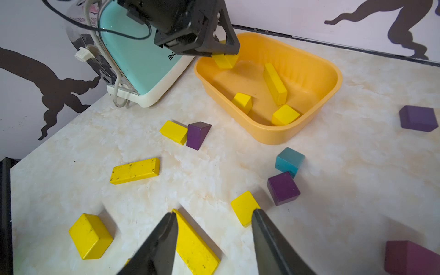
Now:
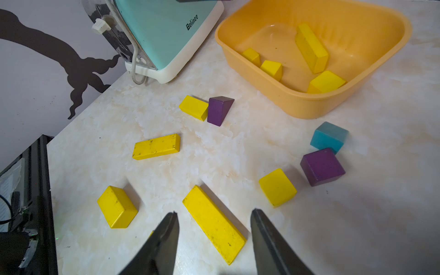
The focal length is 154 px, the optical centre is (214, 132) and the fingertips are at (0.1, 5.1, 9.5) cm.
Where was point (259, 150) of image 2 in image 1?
[233, 173]
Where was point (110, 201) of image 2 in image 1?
[83, 230]
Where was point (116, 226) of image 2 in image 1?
[88, 257]
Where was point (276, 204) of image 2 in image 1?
[245, 224]
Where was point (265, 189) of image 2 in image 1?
[236, 210]
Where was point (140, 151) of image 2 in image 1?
[118, 175]
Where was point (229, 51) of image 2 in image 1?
[206, 83]
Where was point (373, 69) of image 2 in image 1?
[320, 105]
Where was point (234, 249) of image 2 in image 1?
[208, 271]
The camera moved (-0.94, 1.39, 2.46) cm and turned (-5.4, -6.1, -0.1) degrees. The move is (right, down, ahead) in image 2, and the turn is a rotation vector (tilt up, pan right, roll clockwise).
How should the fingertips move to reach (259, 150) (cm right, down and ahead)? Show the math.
Same point in image 1: (233, 173)
Lens distortion: small
Without the rotation = (233, 173) rotated by (5.4, 6.1, 0.1) degrees = (249, 158)
Disparity in x = 249 - 259 = -10 px
Pixels from centre = 249 - 214 = 35 px
Depth = (focal length * move right - pixels from centre * move ahead) / disparity = (154 * (-0.94) - 35 * 2.46) / (-10) = (-144.76 - 86.1) / (-10) = -230.86 / (-10) = 23.1 cm
Right of the camera = (x - centre x) * depth / focal length = (259 - 214) * 23.1 / 154 = 6.8 cm
Down from the camera = (y - centre y) * depth / focal length = (150 - 132) * 23.1 / 154 = 2.7 cm
Offset = (right, down, depth) - fingertips = (6.8, 2.7, 23.1) - (0.1, 5.1, 9.5) = (6.7, -2.4, 13.6) cm
Is that point where the fingertips would close? no
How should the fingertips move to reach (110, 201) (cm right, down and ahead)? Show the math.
Same point in image 1: (83, 230)
Lens distortion: small
Without the rotation = (83, 230) rotated by (5.4, 6.1, 0.1) degrees = (114, 204)
Disparity in x = 114 - 110 = 4 px, too small to triangulate
Estimated depth ≈ 23.8 cm
Right of the camera ≈ -16.1 cm
Down from the camera ≈ 10.0 cm
Offset = (right, down, depth) - fingertips = (-16.1, 10.0, 23.8) - (0.1, 5.1, 9.5) = (-16.2, 4.9, 14.3) cm
Is that point where the fingertips would close? no
